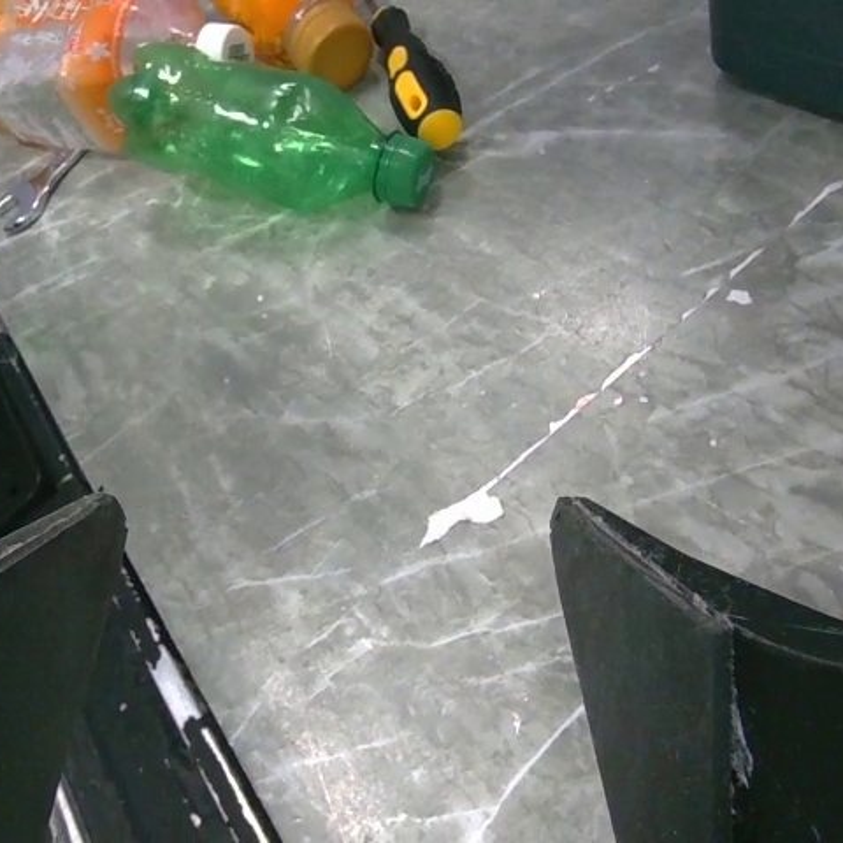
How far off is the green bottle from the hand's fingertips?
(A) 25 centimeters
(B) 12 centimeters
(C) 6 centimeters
A
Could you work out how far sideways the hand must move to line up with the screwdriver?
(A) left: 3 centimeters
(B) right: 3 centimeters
B
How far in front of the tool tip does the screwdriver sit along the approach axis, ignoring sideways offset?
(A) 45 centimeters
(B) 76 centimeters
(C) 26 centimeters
C
